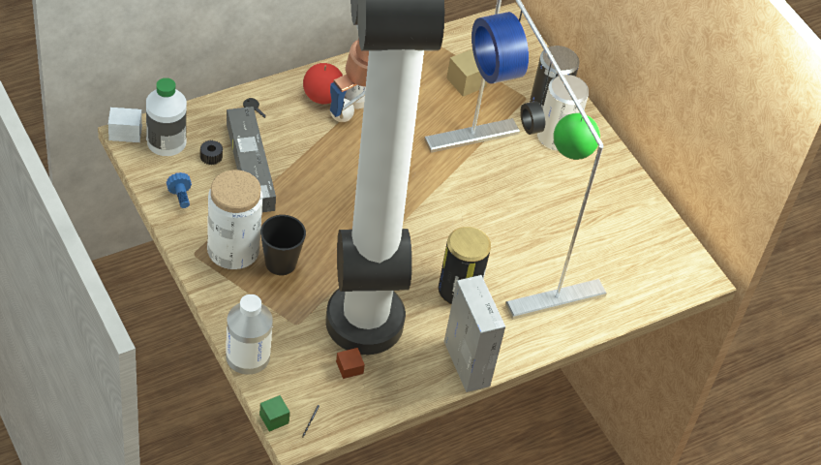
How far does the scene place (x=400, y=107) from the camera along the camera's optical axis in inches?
84.29

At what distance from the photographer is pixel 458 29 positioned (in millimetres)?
2923

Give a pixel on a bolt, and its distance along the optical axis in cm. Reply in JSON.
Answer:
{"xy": [179, 187], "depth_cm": 259.6}

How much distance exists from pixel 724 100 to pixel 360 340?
2.167 ft

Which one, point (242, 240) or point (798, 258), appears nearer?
point (242, 240)

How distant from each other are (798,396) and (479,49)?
1.223 meters

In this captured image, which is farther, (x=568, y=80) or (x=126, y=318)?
(x=126, y=318)

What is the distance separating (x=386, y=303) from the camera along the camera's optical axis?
2.425m

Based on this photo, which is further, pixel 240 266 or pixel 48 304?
pixel 240 266

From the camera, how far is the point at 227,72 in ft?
10.287

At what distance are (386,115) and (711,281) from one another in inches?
28.86

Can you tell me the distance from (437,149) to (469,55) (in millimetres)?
192

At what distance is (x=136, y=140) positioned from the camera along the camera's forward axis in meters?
2.677

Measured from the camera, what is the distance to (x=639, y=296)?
259.1 centimetres

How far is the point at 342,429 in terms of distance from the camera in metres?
2.381

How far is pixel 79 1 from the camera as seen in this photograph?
9.238 ft

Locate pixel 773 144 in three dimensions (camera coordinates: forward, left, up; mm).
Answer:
(2433, -533, 129)

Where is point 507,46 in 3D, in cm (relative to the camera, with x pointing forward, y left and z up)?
(244.7, -14.4, 27.6)
